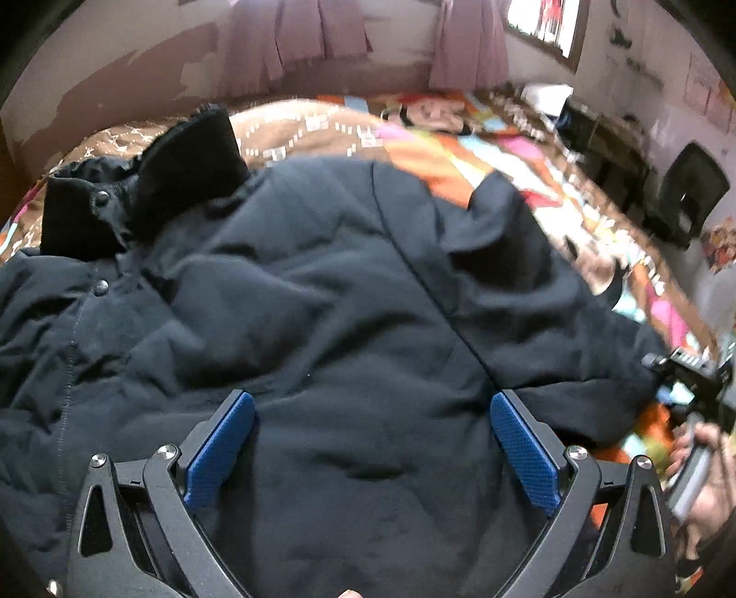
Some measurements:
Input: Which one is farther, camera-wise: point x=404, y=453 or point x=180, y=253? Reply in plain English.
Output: It's point x=180, y=253.
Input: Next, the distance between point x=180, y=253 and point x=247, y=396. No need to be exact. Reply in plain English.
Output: approx 4 in
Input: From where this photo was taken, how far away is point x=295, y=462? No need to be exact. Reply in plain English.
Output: Estimated at 4 in.
